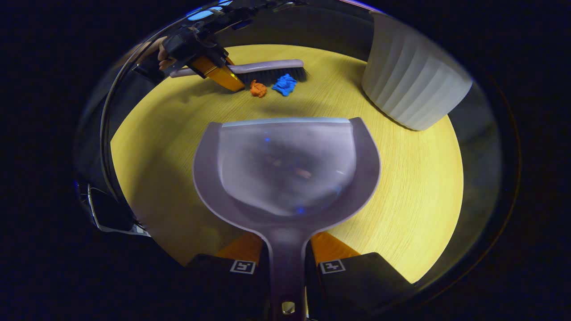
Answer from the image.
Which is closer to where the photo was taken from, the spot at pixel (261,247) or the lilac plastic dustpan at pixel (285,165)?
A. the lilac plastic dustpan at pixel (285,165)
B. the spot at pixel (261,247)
B
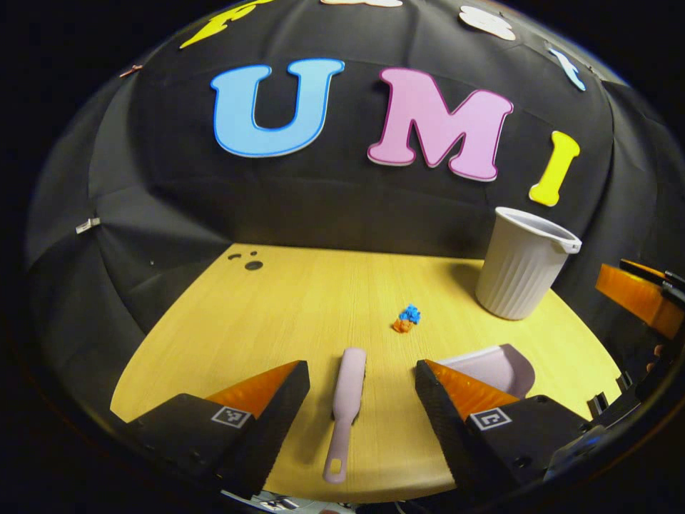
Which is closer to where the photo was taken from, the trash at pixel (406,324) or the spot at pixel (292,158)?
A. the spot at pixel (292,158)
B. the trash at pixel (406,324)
B
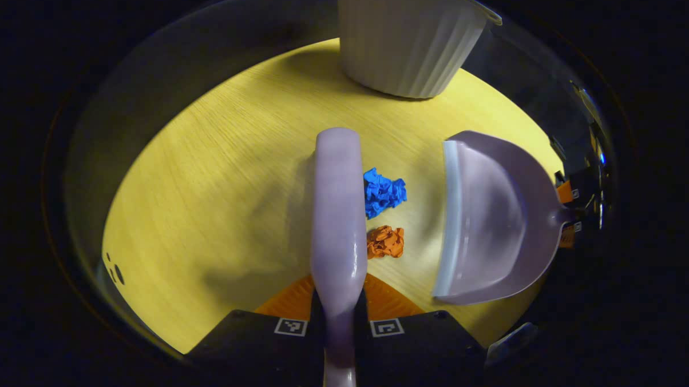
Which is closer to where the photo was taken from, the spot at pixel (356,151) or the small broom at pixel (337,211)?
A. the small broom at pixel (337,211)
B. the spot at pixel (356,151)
A
